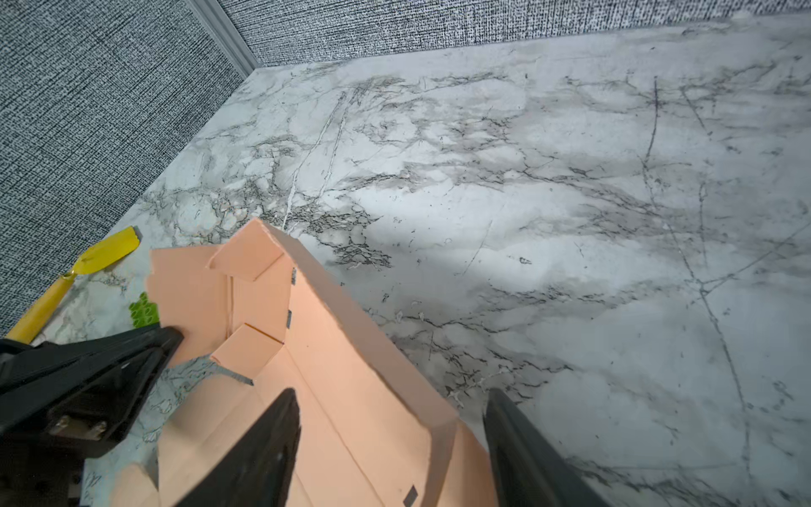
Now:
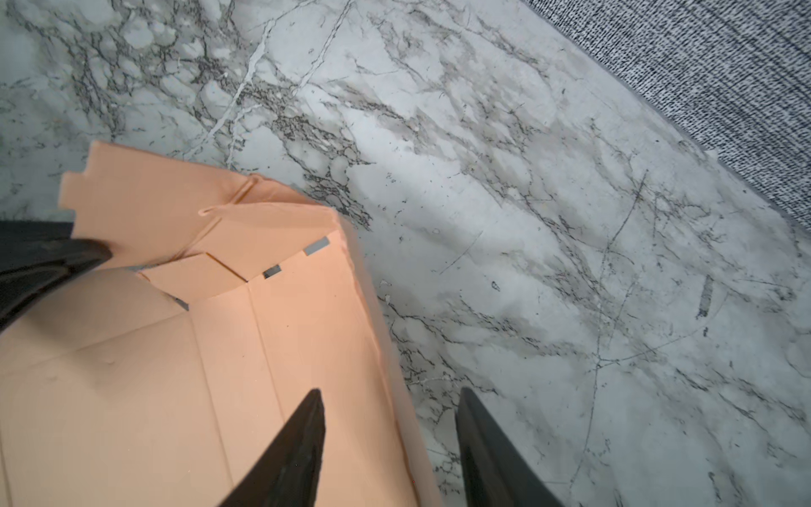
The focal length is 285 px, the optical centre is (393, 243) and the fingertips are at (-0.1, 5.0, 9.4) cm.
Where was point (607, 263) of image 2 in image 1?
[653, 181]
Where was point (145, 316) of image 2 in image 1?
[232, 401]
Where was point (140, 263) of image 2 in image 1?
[208, 347]
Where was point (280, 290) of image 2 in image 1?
[299, 333]
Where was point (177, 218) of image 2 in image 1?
[207, 292]
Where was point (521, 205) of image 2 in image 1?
[523, 180]
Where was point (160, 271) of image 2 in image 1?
[221, 349]
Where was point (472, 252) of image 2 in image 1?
[489, 242]
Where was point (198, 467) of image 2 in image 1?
out of view
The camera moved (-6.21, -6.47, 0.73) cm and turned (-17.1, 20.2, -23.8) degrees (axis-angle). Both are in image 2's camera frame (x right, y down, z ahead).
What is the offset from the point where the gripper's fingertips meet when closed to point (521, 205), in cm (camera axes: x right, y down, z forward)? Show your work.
In image 1: (523, 180)
Lens distortion: small
Corrected for the turn = (523, 180) rotated by (17.1, -20.2, 23.8) degrees = (453, 135)
Shift in y = 135 - 205 = -70 px
Pixels from centre = 135 - 243 = -108 px
Depth = (focal length × move down - pixels from centre × move ahead) / shift = (285 × (-6.47) - (-108) × 0.73) / (-70) = (-1843.95 - (-78.84)) / (-70) = -1765.11 / (-70) = 25.2 cm
Right of the camera ≈ 11.3 cm
Down from the camera ≈ -3.1 cm
Offset = (right, down, depth) - fingertips = (11.3, -3.1, 25.2) - (-0.1, 5.0, 9.4) = (11.4, -8.1, 15.8) cm
Between the fingers? no
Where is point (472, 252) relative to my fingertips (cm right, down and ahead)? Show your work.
In image 1: (489, 242)
Lens distortion: small
Corrected for the turn = (489, 242) rotated by (17.1, -20.2, 23.8) degrees = (398, 177)
Shift in y = 177 - 252 = -75 px
Pixels from centre = 177 - 243 = -66 px
Depth = (focal length × move down - pixels from centre × move ahead) / shift = (285 × (-6.47) - (-66) × 0.73) / (-75) = (-1843.95 - (-48.18)) / (-75) = -1795.77 / (-75) = 23.9 cm
Right of the camera = (x - centre x) × depth / focal length = (472 - 393) × 23.9 / 285 = 6.6 cm
Down from the camera = (y - centre y) × depth / focal length = (252 - 243) × 23.9 / 285 = 0.8 cm
Offset = (right, down, depth) - fingertips = (6.6, 0.8, 23.9) - (-0.1, 5.0, 9.4) = (6.7, -4.2, 14.5) cm
Between the fingers? no
